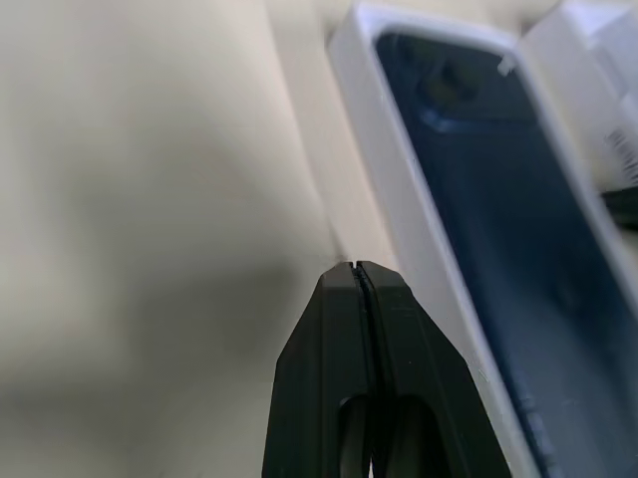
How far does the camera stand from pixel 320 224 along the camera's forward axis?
0.110 metres

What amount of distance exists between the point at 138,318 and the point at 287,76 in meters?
0.086

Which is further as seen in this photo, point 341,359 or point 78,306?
point 78,306

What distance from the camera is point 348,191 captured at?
120 millimetres

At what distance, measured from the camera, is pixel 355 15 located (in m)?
0.128

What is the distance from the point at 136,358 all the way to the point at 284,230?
46 millimetres

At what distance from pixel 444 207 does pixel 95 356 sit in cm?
9.3

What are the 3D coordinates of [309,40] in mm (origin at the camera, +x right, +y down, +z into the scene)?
(-4, -70, 135)

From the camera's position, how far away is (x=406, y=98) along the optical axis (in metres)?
0.121

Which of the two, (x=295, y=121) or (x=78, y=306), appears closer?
(x=78, y=306)

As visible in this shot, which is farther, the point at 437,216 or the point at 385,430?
the point at 437,216

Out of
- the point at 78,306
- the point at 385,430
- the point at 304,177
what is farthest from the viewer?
the point at 304,177

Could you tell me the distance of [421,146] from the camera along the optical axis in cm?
11.5

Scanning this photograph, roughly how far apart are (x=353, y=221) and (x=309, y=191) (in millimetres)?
16

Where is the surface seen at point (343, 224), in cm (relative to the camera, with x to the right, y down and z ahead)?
(0.6, -0.5, 11.4)

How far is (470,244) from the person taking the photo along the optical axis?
0.109 m

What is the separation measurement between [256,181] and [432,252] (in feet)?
0.168

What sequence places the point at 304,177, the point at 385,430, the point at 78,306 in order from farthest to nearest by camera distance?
the point at 304,177
the point at 78,306
the point at 385,430

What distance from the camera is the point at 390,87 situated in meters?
0.121

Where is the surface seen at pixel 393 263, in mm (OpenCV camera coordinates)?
(22, 7, 119)

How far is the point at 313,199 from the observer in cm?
11.2

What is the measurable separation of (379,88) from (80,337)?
0.104 meters

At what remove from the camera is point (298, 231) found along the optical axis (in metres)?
0.106
